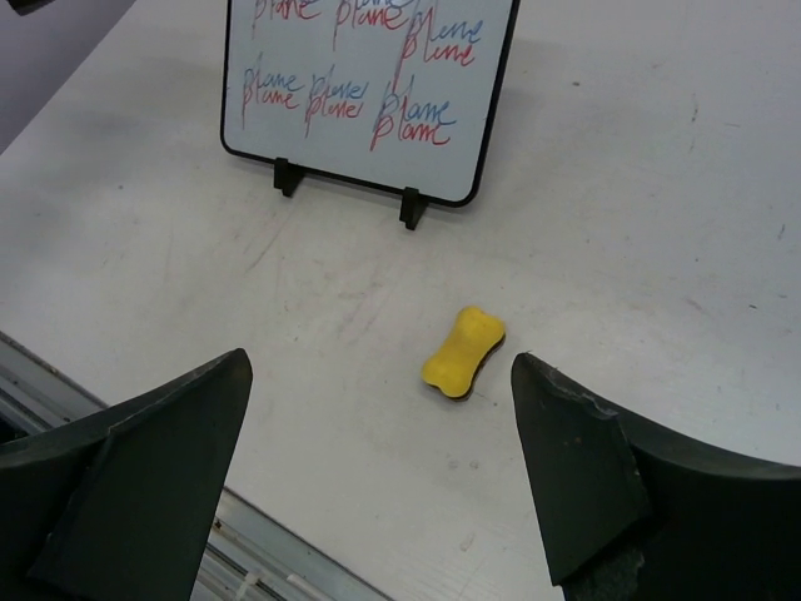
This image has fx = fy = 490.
the yellow sponge at (x=477, y=334) aperture needed: 3 cm
the yellow sponge at (x=477, y=334) observed depth: 38 cm
estimated depth of the whiteboard at (x=373, y=93): 44 cm
length of the yellow sponge at (x=477, y=334): 7 cm
